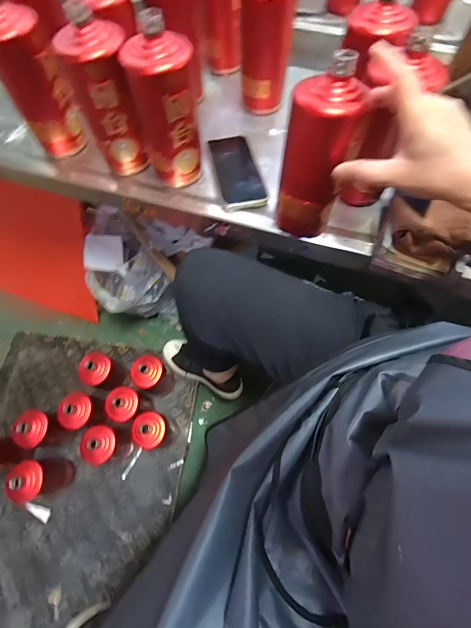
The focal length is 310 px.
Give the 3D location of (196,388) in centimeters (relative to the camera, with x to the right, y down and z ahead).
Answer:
(-11.1, 21.4, 89.8)

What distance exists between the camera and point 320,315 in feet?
1.533

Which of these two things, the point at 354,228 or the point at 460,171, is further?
the point at 354,228

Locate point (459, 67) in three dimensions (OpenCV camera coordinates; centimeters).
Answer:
(30.0, -33.0, 42.0)

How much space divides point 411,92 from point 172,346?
775 mm

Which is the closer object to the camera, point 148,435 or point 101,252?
point 148,435

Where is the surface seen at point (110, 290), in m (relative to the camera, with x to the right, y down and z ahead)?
(-0.362, -0.067, 0.908)

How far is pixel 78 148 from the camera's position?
51.7 centimetres

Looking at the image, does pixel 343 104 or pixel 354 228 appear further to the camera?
pixel 354 228

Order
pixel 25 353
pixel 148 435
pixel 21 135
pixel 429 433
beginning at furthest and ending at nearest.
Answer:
pixel 25 353, pixel 148 435, pixel 21 135, pixel 429 433

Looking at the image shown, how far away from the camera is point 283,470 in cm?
35.2

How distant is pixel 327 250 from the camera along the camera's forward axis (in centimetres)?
44.3

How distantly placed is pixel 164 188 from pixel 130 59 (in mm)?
164

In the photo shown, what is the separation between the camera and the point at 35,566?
2.429 feet

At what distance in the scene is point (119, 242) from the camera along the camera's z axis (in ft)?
2.879

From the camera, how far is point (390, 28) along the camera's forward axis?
1.206 ft

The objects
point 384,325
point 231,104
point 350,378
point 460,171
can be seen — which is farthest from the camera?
point 231,104

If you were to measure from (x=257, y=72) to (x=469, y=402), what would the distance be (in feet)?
1.877

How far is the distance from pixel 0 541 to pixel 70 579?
19.5 cm

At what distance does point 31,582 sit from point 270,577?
714 mm

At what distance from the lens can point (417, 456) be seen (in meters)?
0.193

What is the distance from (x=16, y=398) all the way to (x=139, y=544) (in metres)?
0.489

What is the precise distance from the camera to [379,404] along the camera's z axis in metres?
0.298
